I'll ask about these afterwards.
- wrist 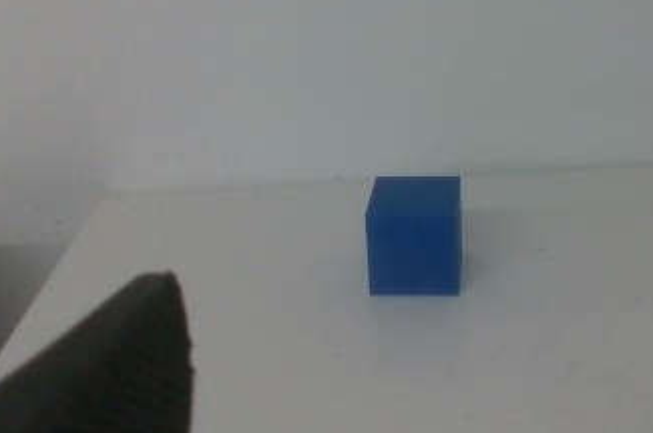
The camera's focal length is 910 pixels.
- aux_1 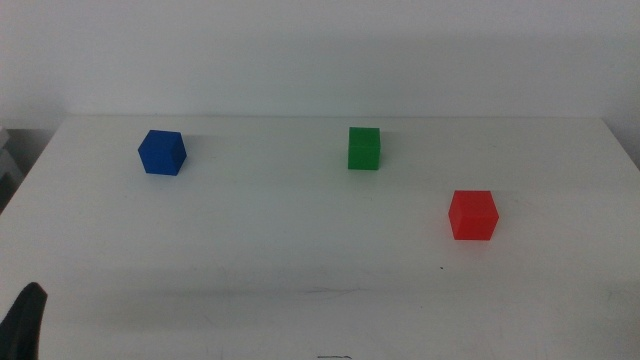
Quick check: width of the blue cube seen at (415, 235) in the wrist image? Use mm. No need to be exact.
It's about 52 mm across.

